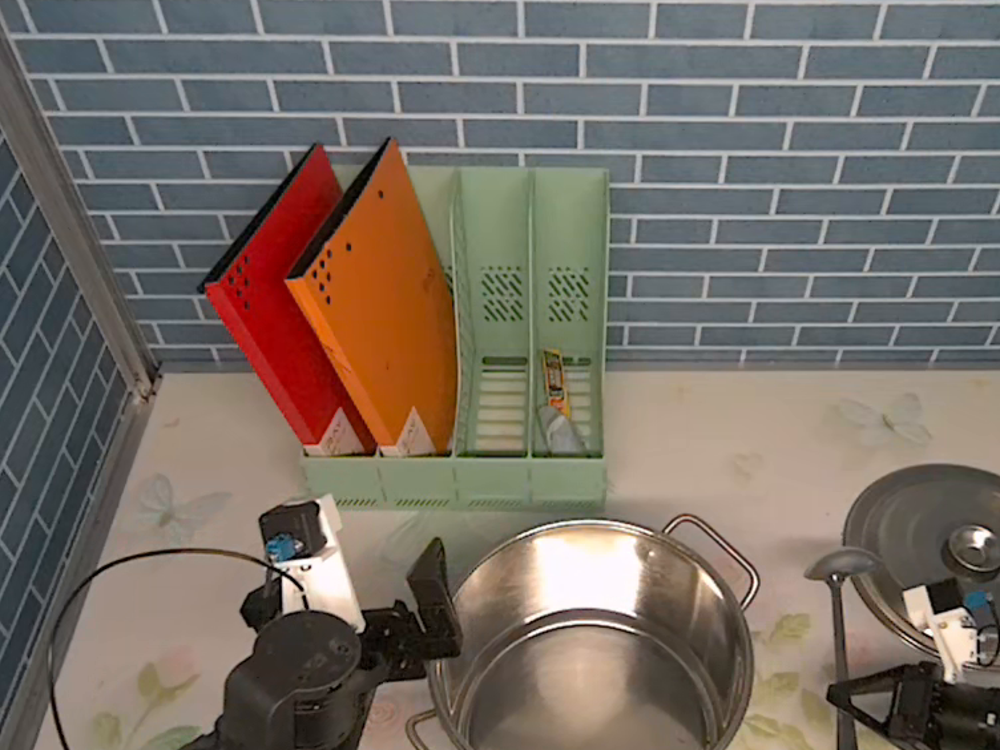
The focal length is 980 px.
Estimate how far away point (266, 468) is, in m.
1.13
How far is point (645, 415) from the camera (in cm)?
119.9
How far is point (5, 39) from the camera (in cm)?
92.9
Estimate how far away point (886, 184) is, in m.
1.07
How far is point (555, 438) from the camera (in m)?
1.14
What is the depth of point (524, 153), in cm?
103.7
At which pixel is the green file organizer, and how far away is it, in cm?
(528, 254), 110.6 cm
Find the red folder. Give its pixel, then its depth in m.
(250, 281), 0.906 m
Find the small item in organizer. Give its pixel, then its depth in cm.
(563, 431), 114.7 cm
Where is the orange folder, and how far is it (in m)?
(375, 289), 0.909 m
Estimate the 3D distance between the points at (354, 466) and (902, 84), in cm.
68.7
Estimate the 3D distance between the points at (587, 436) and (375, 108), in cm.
42.9
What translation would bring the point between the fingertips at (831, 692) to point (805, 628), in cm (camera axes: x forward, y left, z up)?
13.9, -1.0, 3.1
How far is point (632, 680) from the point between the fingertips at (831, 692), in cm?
19.4
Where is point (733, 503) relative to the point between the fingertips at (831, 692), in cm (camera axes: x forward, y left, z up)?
24.2, 4.6, 15.3
